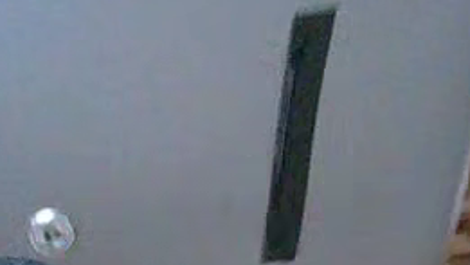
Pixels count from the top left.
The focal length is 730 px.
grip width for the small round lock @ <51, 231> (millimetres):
19
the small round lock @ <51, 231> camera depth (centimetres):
31.7
